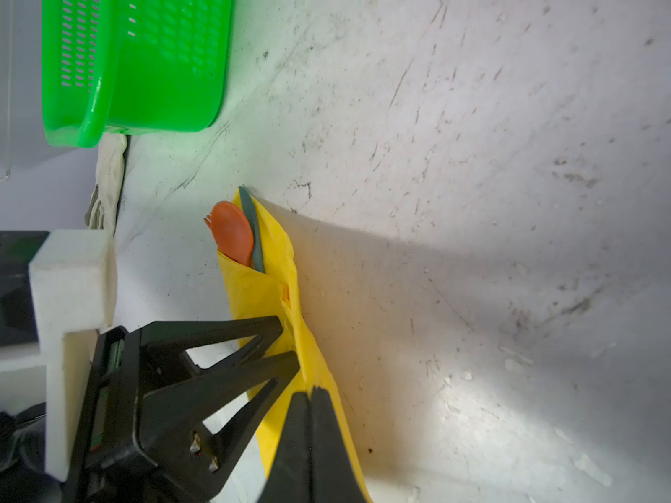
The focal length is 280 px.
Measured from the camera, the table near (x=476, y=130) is 0.126 m away.
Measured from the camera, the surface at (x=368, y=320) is 0.158 m away.
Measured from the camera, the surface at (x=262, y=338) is 0.183 m away.
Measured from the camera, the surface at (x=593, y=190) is 0.106 m away.
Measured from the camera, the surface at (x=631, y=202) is 0.101 m away.
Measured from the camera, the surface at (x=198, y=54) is 0.203 m away.
